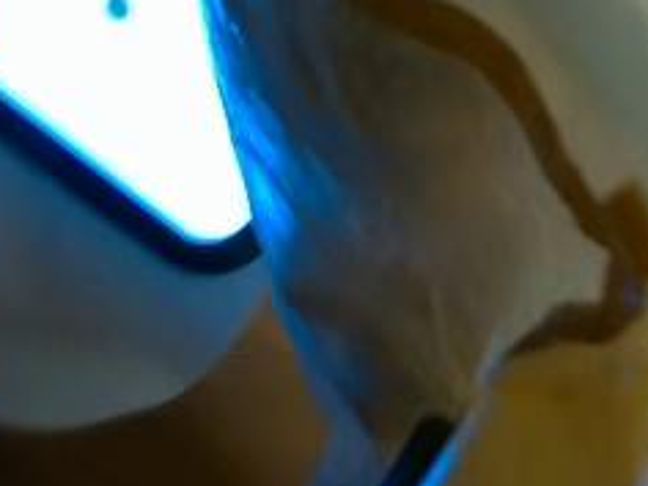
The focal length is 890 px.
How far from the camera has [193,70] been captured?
154mm

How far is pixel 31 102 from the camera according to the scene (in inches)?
5.51

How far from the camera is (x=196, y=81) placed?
15.5 cm

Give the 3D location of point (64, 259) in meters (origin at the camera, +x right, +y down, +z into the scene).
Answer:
(-0.040, 0.002, 0.150)

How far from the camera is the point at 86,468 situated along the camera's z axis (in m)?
0.210

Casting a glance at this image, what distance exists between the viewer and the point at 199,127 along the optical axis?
0.157m

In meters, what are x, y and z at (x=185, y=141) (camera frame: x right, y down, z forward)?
(-0.023, -0.017, 0.156)

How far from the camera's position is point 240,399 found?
24.1 cm

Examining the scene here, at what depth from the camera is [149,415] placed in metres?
0.222

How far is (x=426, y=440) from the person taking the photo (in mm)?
89

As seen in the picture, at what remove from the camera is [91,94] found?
14.5 centimetres

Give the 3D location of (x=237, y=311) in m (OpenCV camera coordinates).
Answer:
(-0.015, 0.012, 0.169)
